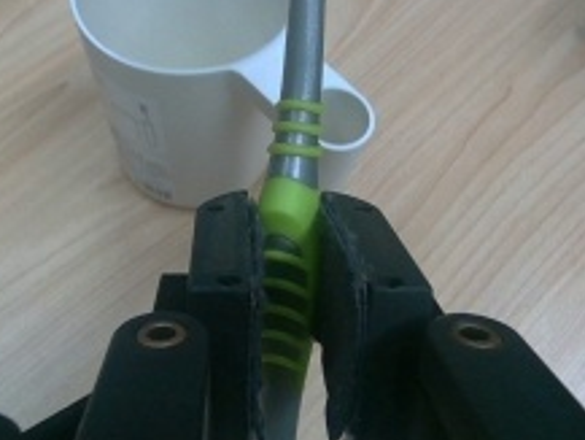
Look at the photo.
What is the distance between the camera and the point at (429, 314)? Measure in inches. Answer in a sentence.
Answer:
The distance between the lens and the point at (429, 314) is 3.2in.
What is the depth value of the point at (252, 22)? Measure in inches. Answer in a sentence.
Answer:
Looking through the camera, the point at (252, 22) is about 9.2in away.
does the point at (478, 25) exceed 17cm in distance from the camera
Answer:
Yes.
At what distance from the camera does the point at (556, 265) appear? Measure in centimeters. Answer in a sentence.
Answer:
The depth of the point at (556, 265) is 27.3cm.
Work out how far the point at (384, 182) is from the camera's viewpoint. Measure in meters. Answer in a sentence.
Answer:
The point at (384, 182) appears at a camera distance of 0.280m.
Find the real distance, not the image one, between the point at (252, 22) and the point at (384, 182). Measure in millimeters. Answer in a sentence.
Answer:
The vector from the point at (252, 22) to the point at (384, 182) has a length of 97mm.
